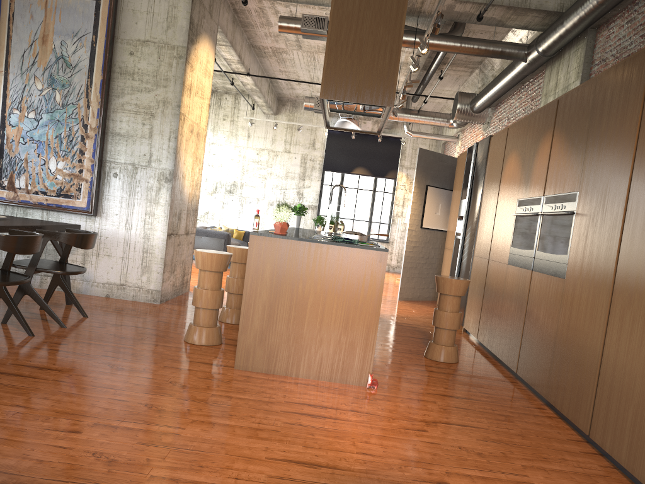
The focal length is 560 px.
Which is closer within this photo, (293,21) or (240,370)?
(240,370)

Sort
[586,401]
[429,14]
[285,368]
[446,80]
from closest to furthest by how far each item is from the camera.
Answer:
1. [586,401]
2. [285,368]
3. [429,14]
4. [446,80]

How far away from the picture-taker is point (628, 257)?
157 inches

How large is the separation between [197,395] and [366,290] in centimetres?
171

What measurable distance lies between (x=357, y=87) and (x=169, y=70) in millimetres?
3654

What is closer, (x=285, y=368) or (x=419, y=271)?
(x=285, y=368)

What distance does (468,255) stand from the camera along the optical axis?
28.9 feet

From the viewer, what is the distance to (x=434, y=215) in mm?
11774

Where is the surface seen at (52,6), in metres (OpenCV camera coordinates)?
(-3.61, -3.39, 7.46)

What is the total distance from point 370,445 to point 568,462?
4.61 feet

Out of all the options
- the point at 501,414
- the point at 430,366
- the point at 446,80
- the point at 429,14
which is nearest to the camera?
the point at 501,414

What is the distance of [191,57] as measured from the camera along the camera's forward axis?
25.5 feet

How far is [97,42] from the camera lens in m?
7.47

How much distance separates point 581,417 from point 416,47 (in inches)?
243

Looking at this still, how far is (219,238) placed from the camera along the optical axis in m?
13.8

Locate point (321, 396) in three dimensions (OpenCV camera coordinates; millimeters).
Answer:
(-8, 1128, 4610)

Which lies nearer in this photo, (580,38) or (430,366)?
(430,366)

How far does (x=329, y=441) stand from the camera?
3.70m

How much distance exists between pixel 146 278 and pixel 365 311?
3.92m

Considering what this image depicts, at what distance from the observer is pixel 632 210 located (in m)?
4.02

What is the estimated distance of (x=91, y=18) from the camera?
293 inches

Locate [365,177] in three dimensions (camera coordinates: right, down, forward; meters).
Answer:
(1.44, -2.77, 18.69)

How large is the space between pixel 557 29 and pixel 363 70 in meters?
3.85
